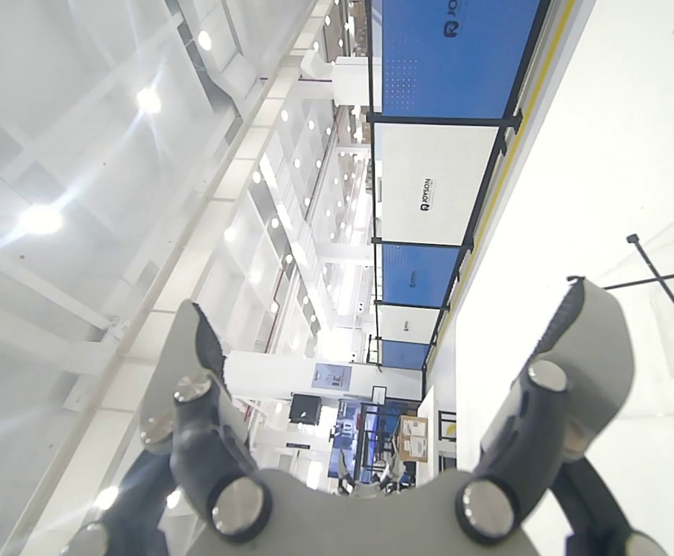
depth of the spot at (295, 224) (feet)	20.1
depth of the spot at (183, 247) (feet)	16.0
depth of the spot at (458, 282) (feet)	12.1
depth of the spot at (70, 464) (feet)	11.8
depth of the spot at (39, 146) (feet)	10.9
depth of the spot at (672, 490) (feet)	0.6
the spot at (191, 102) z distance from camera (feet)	15.8
